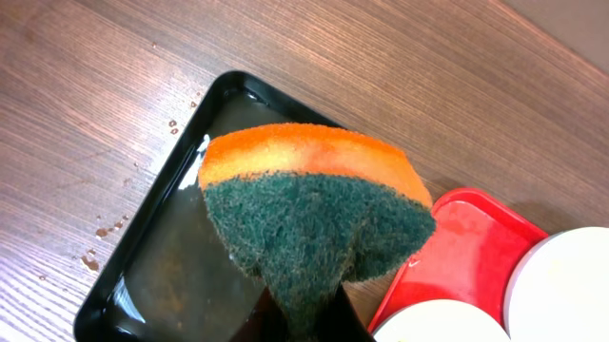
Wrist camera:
Need the farther of point (431,267) and point (47,181) from the camera. Reply in plain English.
The more distant is point (431,267).

Camera-to-point (508,280) range? Roughly is fine. Reply in plain English.
34 cm or so.

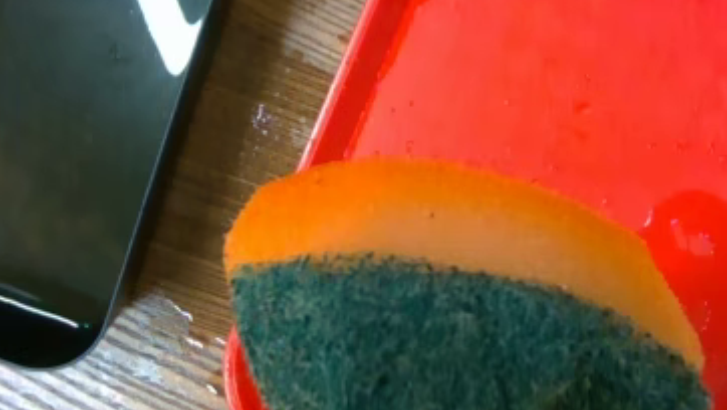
Camera-to-point (541,125) range? Roughly is fine. Reply in plain English.
25 cm or so.

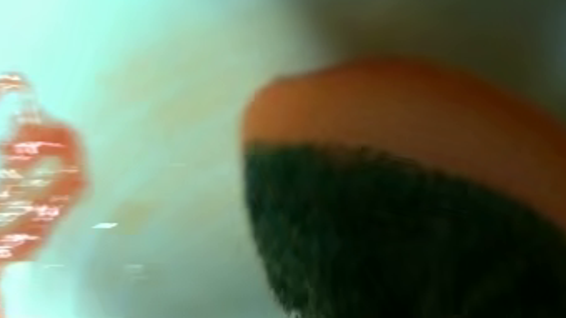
Camera-to-point (262,160) range? Roughly is fine. Reply in plain English.
8 cm or so.

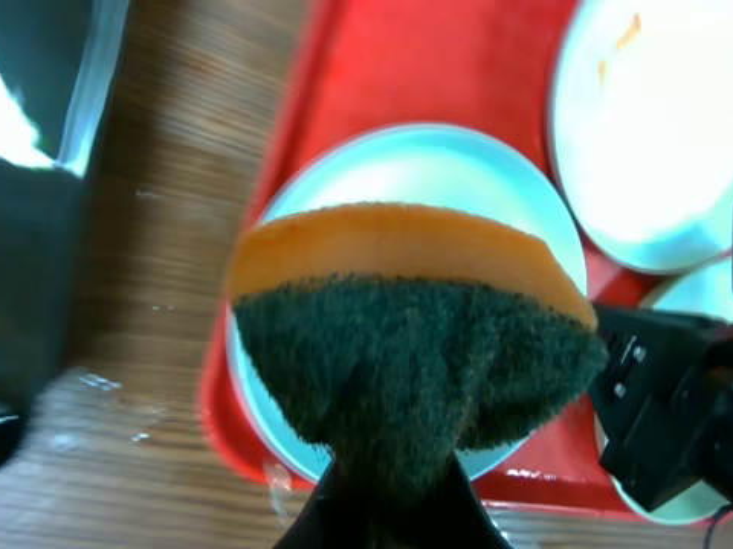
Camera-to-point (362,171) range? Roughly is fine. Reply in plain English.
23 cm or so.

